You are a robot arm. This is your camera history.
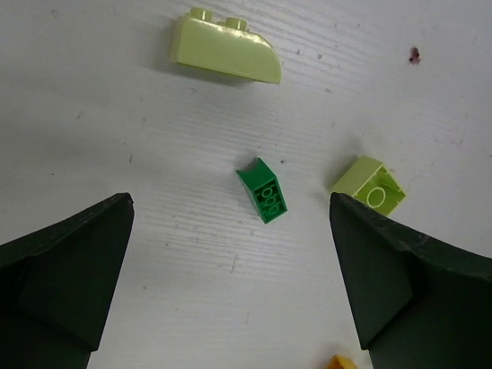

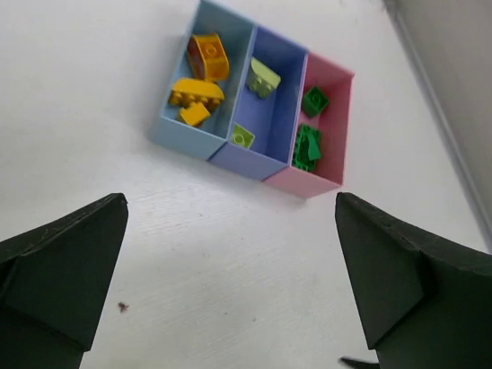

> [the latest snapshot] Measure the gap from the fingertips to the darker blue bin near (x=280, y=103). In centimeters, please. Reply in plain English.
Distance from the claw tips to the darker blue bin near (x=280, y=103) is estimated at 34.0 centimeters.
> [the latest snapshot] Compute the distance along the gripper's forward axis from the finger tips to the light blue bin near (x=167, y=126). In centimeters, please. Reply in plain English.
Along where the gripper points, the separation between its tips and the light blue bin near (x=167, y=126) is 17.4 centimeters.
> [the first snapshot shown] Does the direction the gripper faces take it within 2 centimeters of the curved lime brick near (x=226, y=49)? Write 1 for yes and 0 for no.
0
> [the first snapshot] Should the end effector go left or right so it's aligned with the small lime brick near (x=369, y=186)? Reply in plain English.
Measured against the claw, the small lime brick near (x=369, y=186) lies right.
